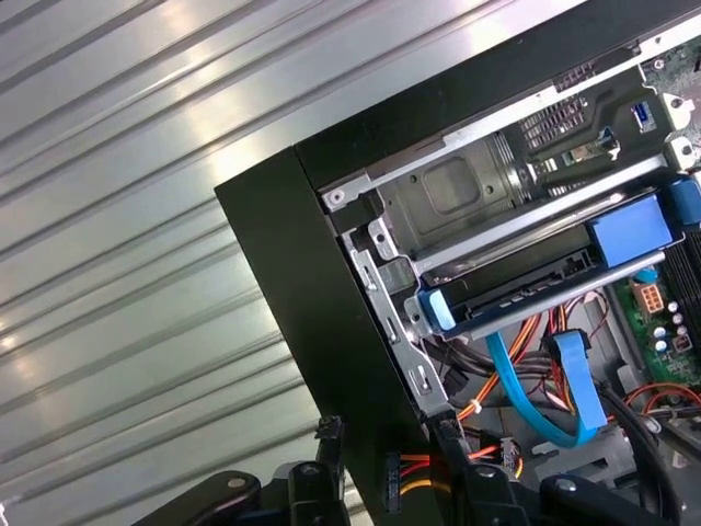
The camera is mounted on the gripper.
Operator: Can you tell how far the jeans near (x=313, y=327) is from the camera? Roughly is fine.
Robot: not in this picture
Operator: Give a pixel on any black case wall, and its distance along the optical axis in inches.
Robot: (x=328, y=330), 7 inches
